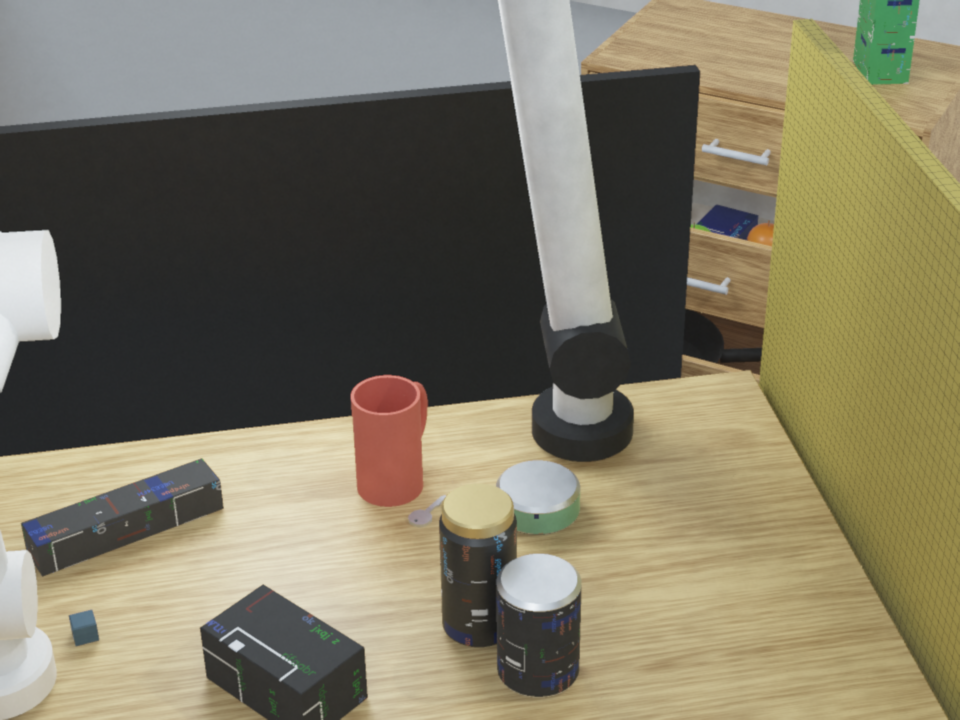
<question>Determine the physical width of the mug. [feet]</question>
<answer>0.2 ft</answer>
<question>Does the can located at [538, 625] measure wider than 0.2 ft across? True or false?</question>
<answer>true</answer>
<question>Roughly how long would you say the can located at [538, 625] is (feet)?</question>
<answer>0.4 ft</answer>
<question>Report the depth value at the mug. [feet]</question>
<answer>5.6 ft</answer>
